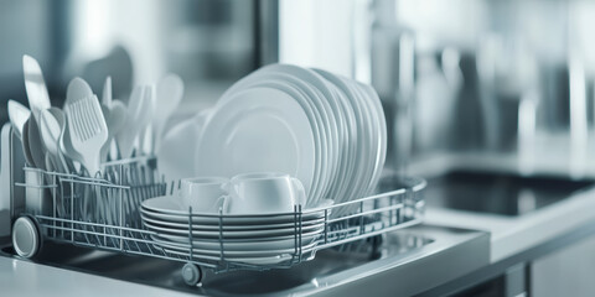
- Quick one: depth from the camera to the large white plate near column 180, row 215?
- ~1.45 meters
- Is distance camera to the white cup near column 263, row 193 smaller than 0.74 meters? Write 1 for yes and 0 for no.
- 0
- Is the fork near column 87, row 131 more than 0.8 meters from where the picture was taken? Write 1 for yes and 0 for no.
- 1
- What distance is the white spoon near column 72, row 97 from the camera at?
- ~1.66 meters
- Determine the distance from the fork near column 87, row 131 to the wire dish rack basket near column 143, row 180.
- ~0.16 meters
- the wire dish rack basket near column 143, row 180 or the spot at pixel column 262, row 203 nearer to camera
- the spot at pixel column 262, row 203
